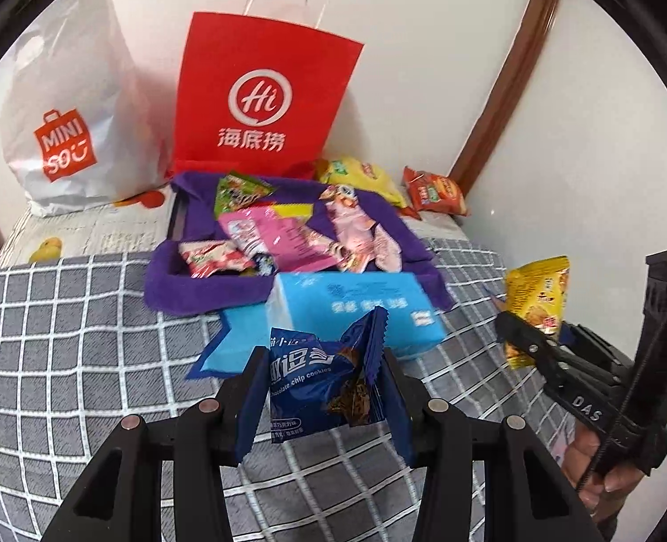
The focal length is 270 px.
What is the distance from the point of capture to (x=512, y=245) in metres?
0.59

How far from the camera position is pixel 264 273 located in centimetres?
27.5

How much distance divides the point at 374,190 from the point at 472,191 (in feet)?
1.29

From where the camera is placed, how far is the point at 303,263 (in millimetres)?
279

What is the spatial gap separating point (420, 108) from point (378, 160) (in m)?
0.17

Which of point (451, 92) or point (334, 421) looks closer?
point (334, 421)

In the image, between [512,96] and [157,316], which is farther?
[512,96]

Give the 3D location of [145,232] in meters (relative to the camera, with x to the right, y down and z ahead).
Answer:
(-0.232, -0.051, 0.279)

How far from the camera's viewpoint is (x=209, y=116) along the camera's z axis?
0.979 feet

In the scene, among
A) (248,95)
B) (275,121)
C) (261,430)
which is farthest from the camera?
(275,121)

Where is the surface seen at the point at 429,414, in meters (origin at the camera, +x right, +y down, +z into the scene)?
(0.029, 0.042, 0.069)

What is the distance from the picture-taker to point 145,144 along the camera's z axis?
0.28 meters

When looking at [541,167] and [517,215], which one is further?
[517,215]

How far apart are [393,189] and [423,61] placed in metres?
0.31

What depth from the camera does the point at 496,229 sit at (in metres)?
0.64

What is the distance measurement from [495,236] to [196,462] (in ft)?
2.52

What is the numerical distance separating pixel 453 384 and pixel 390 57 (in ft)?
1.90

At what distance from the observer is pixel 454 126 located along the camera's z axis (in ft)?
1.96

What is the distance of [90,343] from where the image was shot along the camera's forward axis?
0.17 m

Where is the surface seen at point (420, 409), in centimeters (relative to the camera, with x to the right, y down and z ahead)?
(2.7, 4.2, 7.3)

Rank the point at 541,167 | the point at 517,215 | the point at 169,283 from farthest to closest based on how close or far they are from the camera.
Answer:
the point at 517,215, the point at 541,167, the point at 169,283

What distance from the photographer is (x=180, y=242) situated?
267mm

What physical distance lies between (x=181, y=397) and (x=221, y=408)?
151 millimetres
